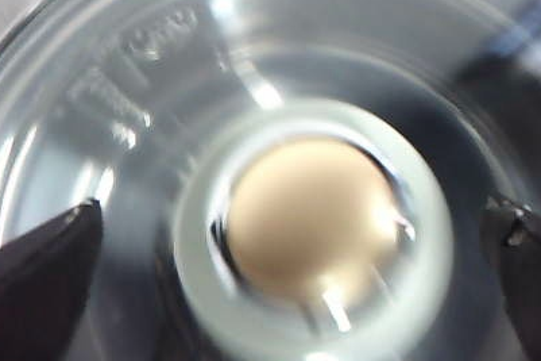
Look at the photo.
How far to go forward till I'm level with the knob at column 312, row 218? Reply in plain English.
For the fingertips to be even with the knob at column 312, row 218, the arm must advance 1.1 cm.
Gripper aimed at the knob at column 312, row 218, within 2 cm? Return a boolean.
True
